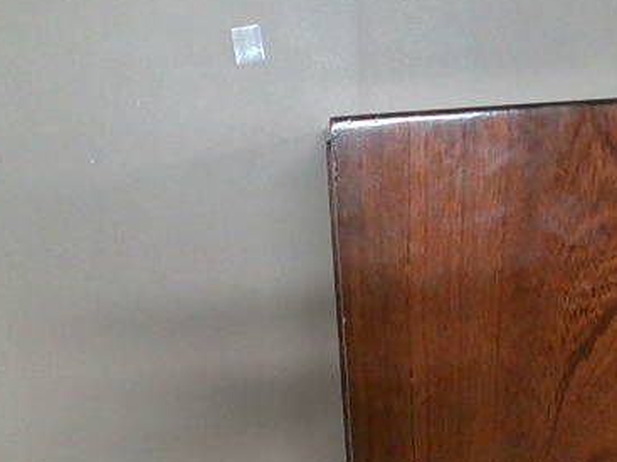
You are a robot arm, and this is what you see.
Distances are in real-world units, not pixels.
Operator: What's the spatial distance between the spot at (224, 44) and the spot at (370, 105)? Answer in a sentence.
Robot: distance from the spot at (224, 44) to the spot at (370, 105) is roughly 13.3 cm
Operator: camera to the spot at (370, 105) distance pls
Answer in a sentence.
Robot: The camera sees the spot at (370, 105) at a depth of 55.9 cm.
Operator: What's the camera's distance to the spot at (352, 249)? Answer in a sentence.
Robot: The distance between the lens and the spot at (352, 249) is 36.1 cm.
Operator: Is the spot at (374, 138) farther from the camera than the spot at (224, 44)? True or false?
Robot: false
